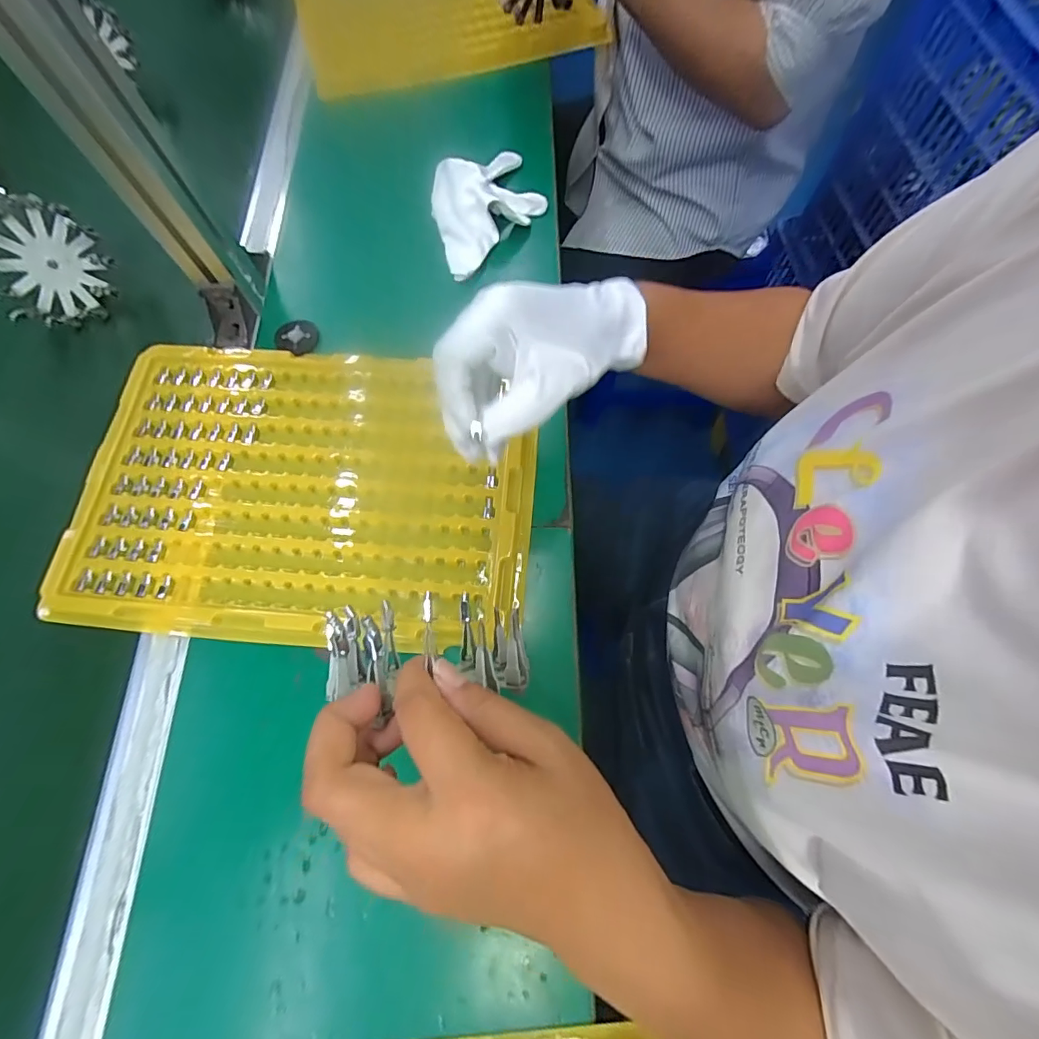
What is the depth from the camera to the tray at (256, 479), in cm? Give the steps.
Edge pixels: (85, 479), (531, 519)
True size across the line of sight ≈ 37.7 cm
Apparent size = sqrt((531 - 85)^2 + (519 - 479)^2) = 448 px
Focal length ≈ 470 px
Depth = focal length * true size / apparent size = 470 * 37.7 / 448 = 39.6 cm
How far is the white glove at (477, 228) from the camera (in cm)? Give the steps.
Edge pixels: (460, 157), (460, 282)
True size across the line of sight ≈ 13.1 cm
Apparent size = 282 - 157 = 125 px
Depth = focal length * true size / apparent size = 470 * 13.1 / 125 = 49.3 cm
